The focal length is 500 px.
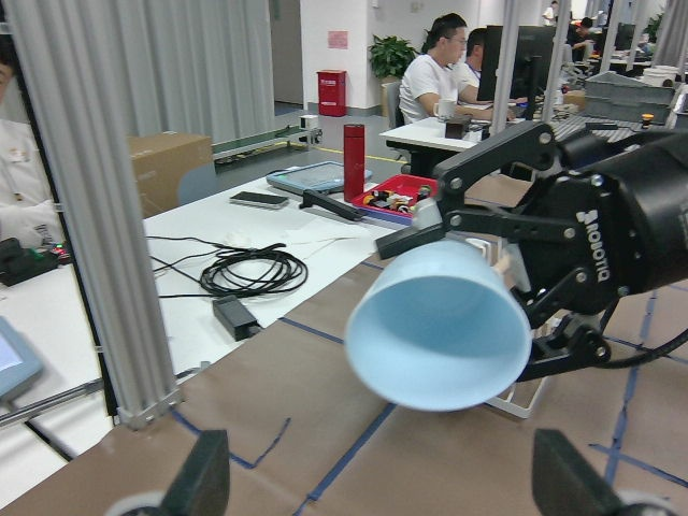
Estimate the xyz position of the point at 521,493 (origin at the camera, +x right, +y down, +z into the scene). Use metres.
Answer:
(0.173, 0.237, 0.496)

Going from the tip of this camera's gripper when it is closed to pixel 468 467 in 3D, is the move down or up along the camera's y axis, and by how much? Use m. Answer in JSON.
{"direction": "down", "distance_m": 0.162}

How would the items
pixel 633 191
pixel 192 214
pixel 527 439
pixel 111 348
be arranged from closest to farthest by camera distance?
pixel 633 191, pixel 111 348, pixel 527 439, pixel 192 214

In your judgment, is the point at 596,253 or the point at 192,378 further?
the point at 192,378

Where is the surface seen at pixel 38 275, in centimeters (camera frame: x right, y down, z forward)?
(-64.7, 3.8, 103.3)

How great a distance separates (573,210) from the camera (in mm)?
274

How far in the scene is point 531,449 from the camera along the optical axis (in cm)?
54.6

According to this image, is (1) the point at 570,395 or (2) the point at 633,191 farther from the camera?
(1) the point at 570,395

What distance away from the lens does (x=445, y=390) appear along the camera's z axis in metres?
0.26

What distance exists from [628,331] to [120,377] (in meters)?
0.70

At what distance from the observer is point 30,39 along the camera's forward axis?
0.38 metres

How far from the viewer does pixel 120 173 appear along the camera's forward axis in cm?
45.6

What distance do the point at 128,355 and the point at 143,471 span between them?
12.0cm

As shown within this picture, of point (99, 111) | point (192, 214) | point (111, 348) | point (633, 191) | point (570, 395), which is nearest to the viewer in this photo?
point (633, 191)

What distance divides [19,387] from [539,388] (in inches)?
27.62

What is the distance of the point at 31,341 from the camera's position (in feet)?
2.72

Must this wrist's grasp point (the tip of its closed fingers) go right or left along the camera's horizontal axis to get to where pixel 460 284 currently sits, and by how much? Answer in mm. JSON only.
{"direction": "right", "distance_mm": 54}

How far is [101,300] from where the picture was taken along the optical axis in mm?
480

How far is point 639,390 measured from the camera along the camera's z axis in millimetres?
636

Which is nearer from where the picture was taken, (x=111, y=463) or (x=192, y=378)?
(x=111, y=463)

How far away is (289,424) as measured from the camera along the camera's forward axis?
0.57m

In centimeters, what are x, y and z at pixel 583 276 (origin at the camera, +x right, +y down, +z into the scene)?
(13.3, 1.1, 28.3)

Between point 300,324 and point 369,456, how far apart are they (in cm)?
26.8

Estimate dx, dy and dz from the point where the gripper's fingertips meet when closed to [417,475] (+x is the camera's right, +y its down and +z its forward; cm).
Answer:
(6.0, 16.7, 35.3)

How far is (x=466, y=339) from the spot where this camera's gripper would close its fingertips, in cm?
13.8

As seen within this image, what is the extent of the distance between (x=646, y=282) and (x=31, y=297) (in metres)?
1.03

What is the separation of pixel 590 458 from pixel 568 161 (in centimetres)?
40.1
